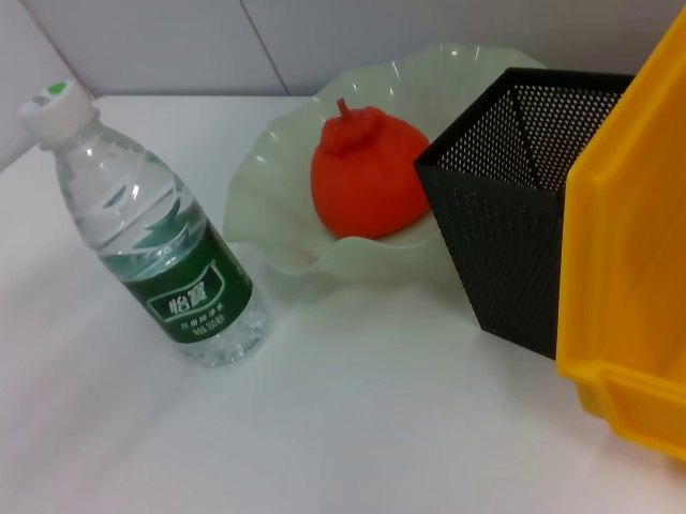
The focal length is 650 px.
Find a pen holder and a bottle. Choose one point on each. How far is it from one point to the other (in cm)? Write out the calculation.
Pen holder: pixel (515, 213), depth ≈ 24.6 cm
Bottle: pixel (170, 258), depth ≈ 34.1 cm
Gap in the image plane ≈ 15.7 cm
Depth gap = 34.1 - 24.6 = 9.5 cm
Straight-line distance = √(gap in the image plane² + depth gap²) = √(15.7² + 9.5²) = 18.4 cm
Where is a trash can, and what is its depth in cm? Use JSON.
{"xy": [632, 269], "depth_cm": 23.4}
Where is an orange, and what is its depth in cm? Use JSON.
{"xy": [370, 182], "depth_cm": 39.8}
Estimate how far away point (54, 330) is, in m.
0.501
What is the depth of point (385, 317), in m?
0.371
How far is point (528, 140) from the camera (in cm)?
31.3
